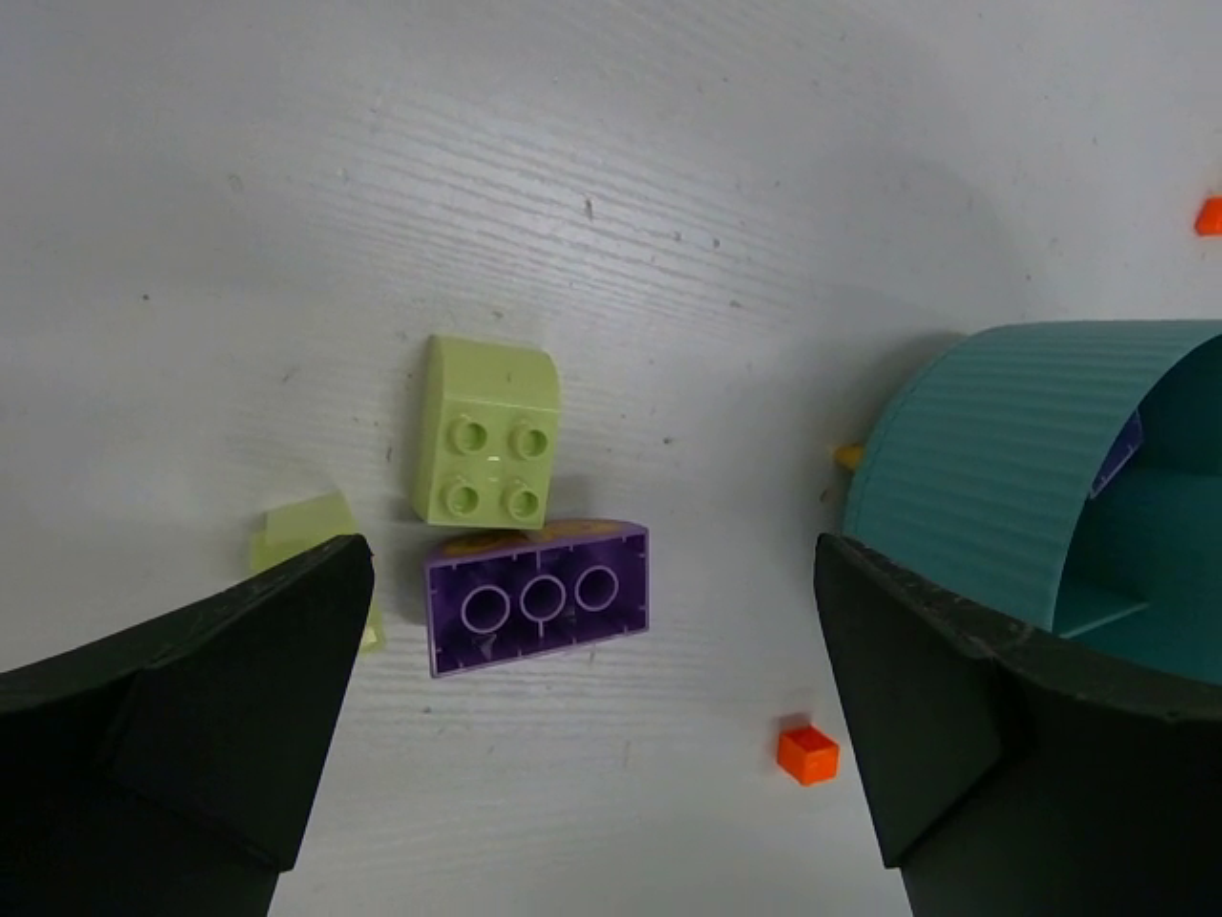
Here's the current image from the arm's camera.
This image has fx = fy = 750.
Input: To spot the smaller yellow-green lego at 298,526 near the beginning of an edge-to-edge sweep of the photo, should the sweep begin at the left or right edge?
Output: left
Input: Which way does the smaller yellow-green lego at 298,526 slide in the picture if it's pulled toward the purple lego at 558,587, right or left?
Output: right
